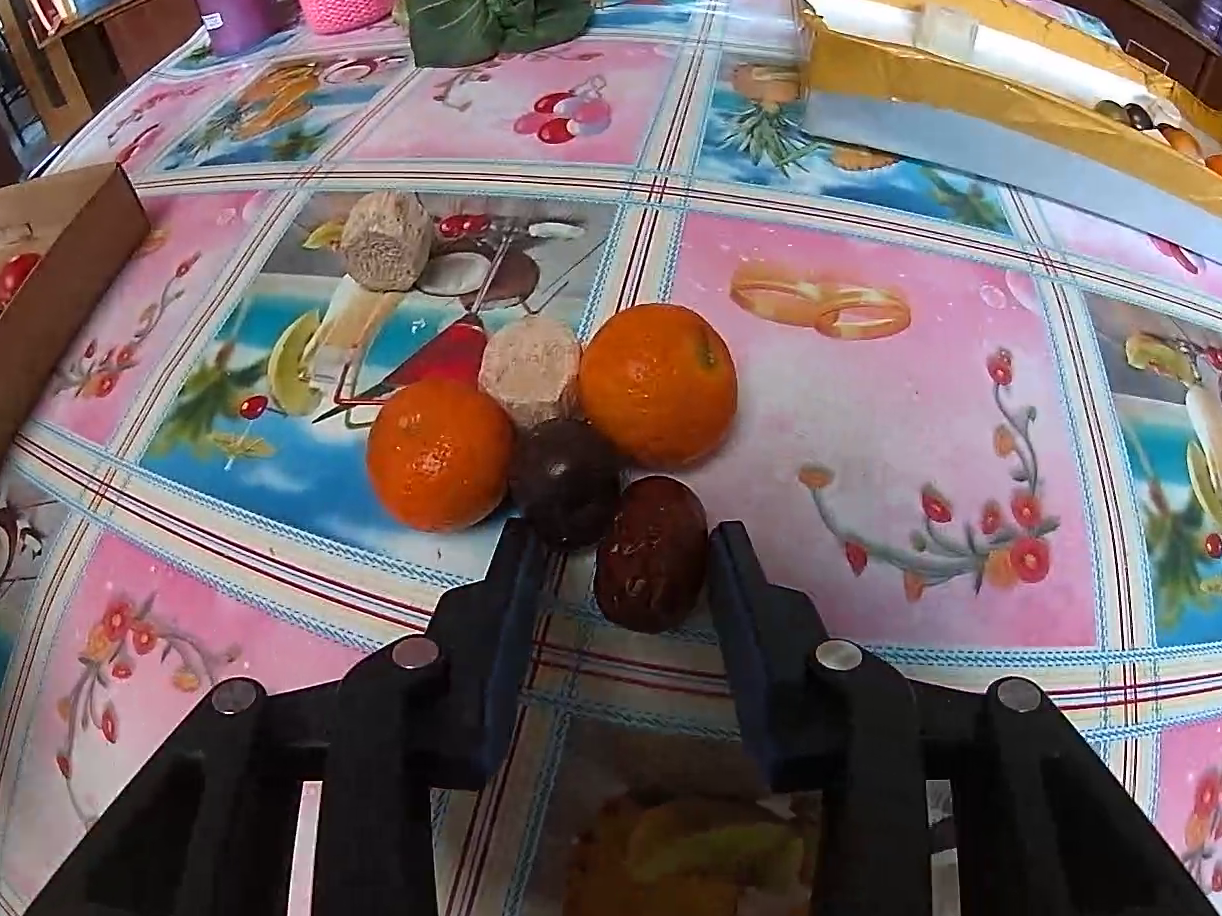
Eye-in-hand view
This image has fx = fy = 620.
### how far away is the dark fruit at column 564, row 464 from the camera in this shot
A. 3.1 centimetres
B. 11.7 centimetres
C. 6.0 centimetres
B

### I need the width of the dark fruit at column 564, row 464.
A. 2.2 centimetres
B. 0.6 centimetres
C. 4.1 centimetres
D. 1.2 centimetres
A

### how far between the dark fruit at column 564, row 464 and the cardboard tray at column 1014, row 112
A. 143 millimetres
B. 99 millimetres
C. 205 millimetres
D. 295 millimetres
C

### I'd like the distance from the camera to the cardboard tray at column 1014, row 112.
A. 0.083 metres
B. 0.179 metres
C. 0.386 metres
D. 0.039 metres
B

